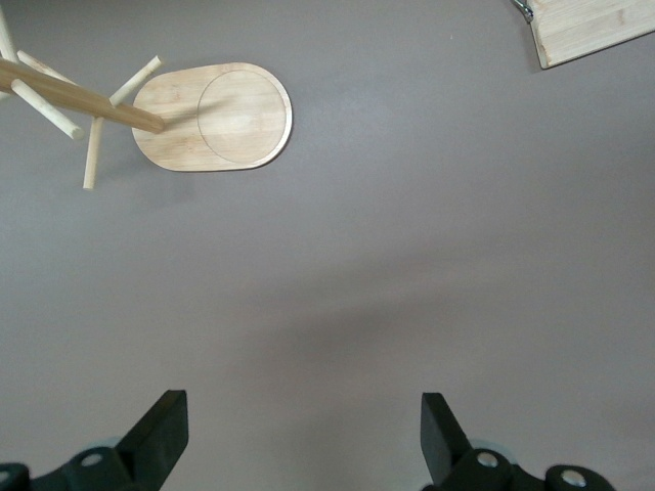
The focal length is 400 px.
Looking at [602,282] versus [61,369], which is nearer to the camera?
[602,282]

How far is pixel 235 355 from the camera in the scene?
1.929ft

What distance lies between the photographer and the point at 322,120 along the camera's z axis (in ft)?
1.737

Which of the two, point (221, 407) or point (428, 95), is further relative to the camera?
point (221, 407)

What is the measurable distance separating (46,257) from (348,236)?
17.43 inches

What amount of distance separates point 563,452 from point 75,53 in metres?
0.899

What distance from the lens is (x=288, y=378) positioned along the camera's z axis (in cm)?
59.1

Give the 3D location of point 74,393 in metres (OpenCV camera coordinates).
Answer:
(-0.397, 0.222, 0.609)

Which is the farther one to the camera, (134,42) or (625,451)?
(625,451)

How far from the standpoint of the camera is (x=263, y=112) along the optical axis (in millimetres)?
524

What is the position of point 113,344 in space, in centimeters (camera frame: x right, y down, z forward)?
(-32.8, 14.2, 59.3)

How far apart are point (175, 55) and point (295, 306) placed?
377 mm

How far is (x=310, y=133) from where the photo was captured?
533mm

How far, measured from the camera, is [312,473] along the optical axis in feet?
2.017

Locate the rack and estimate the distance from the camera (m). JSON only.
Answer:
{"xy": [219, 119], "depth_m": 0.528}

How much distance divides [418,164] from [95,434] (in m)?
0.640

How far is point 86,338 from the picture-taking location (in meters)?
0.593

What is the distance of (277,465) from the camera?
2.019 ft
